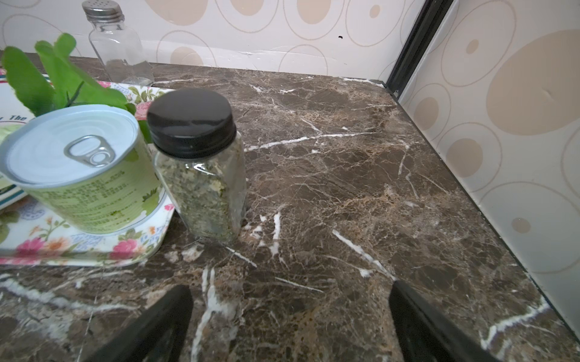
<question>How far is the pull-tab can seen at (77,157) beyond where the jaws currently end, along the gripper axis, in inches? Leave out the unit.</question>
<answer>2.3</answer>
<question>Along the approach axis only, how far from the fingertips to the herb jar seen at (198,160), in inches? Leave out the unit.</question>
<answer>1.4</answer>
<question>Is the herb jar seen at (198,160) left or right of the robot hand?</question>
<answer>left</answer>
<question>how far sideways is the pull-tab can seen at (77,157) from the tool tip
Report lengths in inches. Leave out the unit. Count right as positive.</question>
<answer>-5.3</answer>
